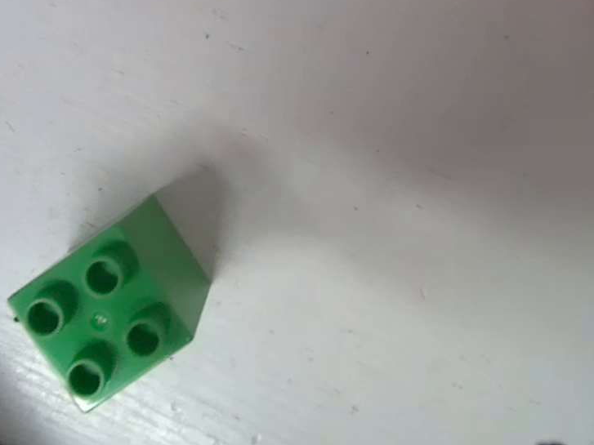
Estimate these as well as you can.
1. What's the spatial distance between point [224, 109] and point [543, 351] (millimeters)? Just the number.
120
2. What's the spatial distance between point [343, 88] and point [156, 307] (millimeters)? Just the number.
78
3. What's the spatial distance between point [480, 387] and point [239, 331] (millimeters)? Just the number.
77
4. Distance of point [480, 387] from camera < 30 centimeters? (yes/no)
yes
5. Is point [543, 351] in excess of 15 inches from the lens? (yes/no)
no
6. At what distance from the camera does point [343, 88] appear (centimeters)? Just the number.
16.0
